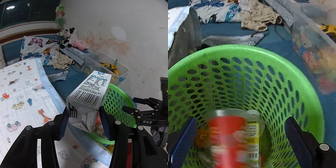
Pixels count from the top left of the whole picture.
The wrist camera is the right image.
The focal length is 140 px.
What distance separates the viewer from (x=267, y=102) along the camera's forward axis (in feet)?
1.068

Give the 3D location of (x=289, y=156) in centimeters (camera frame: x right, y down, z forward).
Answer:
(6.5, 12.1, 20.5)

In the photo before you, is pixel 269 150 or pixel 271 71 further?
pixel 269 150

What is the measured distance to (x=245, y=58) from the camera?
0.860 feet

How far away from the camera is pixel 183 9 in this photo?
42.8cm

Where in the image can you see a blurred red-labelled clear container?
[235, 139]

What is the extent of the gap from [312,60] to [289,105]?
0.396m

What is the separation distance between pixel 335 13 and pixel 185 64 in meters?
0.816

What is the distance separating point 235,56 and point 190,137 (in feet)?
0.635

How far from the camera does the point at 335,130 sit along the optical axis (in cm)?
44.6

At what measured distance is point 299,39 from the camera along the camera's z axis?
645 mm

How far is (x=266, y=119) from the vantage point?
14.41 inches

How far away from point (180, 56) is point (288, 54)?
1.804ft

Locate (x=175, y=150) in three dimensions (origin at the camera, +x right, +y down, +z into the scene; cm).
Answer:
(-4.5, 4.0, 6.8)

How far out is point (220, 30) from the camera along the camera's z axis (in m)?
0.868

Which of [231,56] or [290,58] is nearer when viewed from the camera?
[231,56]

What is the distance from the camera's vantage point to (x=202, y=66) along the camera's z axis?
25.7 centimetres

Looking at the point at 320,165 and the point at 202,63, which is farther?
the point at 202,63
